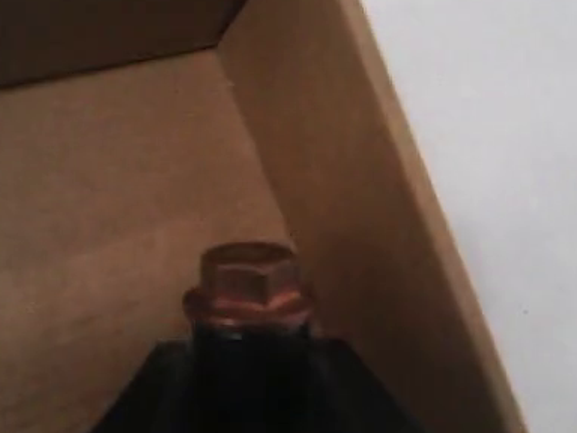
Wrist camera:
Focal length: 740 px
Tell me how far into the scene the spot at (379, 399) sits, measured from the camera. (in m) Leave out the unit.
0.095
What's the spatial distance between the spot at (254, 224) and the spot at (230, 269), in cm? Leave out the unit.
6.2
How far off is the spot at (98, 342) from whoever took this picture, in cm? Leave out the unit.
14.9
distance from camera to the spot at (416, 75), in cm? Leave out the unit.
19.3
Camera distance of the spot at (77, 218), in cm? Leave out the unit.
15.2
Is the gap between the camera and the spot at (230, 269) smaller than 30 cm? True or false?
True.
